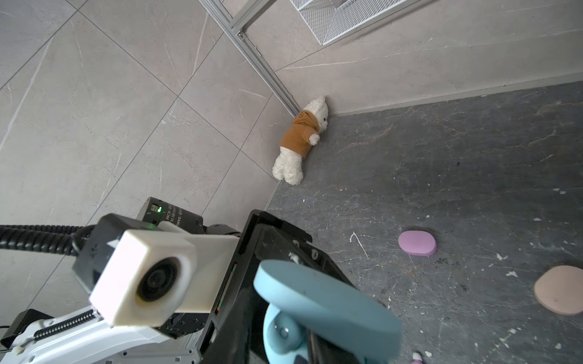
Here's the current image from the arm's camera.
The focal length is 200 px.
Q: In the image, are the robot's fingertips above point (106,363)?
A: yes
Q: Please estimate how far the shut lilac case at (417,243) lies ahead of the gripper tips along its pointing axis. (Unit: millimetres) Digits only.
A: 231
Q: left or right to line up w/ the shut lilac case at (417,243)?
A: right
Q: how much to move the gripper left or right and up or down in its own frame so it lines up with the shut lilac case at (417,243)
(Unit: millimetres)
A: right by 251; down by 176
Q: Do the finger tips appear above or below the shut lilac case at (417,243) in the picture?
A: below
